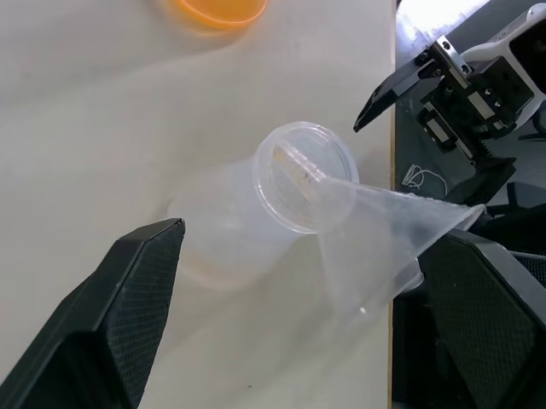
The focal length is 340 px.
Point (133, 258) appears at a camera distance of 6.9 cm.
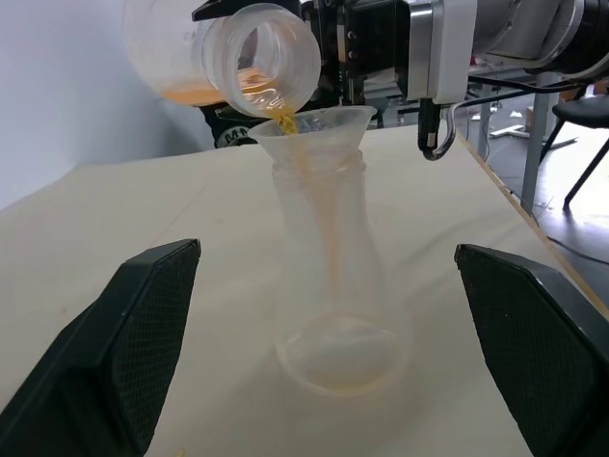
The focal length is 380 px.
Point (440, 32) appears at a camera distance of 17.4 cm.
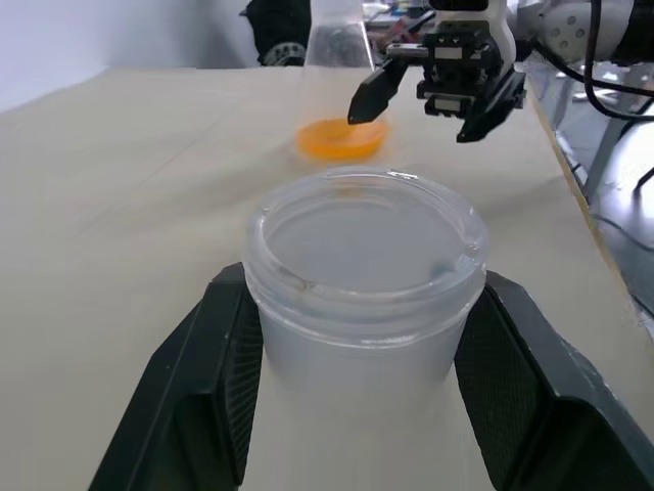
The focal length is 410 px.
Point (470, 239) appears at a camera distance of 7.7 cm.
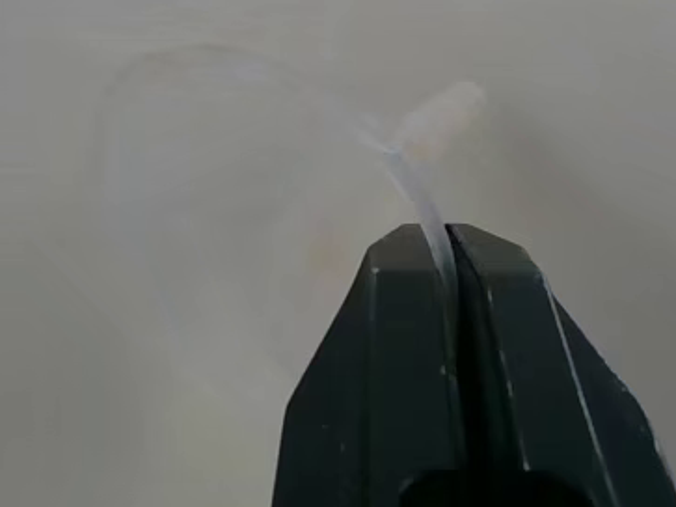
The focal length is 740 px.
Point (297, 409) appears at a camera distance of 6.5 cm.
